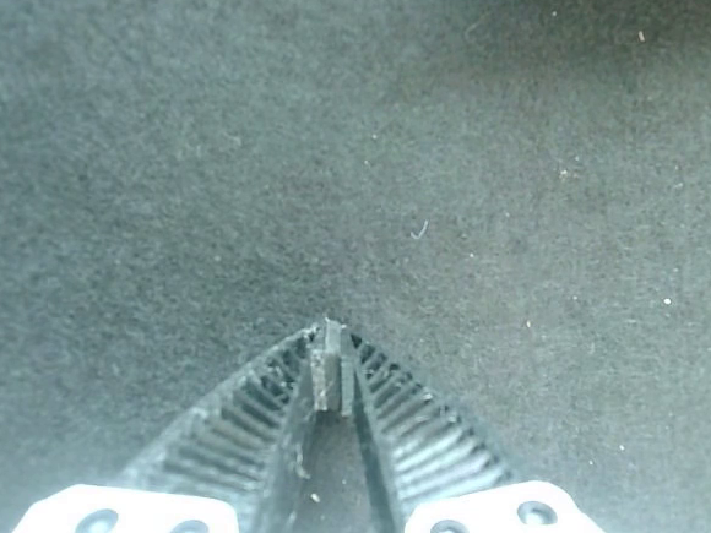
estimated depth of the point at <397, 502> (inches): 3.3
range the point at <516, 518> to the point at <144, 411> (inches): 3.7
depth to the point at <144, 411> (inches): 5.3
